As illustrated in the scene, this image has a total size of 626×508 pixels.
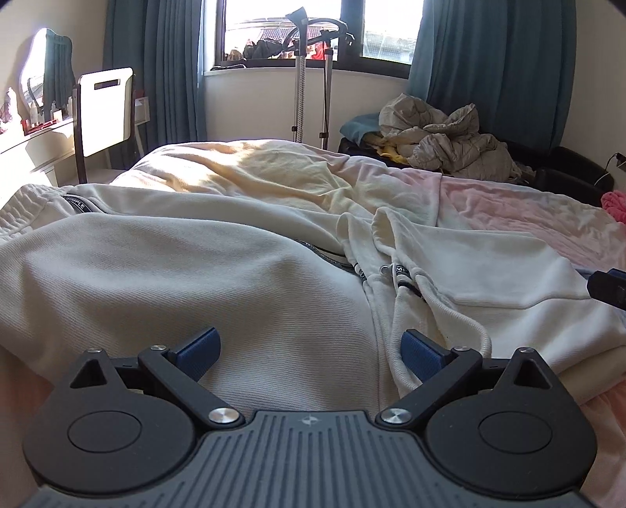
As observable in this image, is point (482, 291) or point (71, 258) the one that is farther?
point (482, 291)

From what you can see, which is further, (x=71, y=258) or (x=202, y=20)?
(x=202, y=20)

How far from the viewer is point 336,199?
1.215 ft

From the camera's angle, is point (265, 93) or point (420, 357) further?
point (265, 93)

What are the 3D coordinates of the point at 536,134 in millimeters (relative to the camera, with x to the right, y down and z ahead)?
(1543, -861, 1407)

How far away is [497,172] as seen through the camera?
1.073 meters

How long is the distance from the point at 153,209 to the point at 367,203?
0.275 m

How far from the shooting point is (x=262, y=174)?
41.6cm

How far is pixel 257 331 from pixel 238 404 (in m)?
0.045

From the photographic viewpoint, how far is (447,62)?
1228 millimetres

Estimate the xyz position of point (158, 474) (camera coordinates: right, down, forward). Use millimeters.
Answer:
(-28, 40, 38)

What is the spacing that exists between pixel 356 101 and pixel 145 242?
5.382 ft

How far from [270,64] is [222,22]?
0.479m

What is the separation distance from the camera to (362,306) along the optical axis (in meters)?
0.189

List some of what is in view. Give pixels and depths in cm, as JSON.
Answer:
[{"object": "white hoodie", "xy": [219, 281], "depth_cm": 17.2}]

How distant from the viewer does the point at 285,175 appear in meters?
0.408

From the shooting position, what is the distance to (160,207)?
25.8 cm

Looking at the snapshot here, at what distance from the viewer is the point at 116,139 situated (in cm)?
100.4
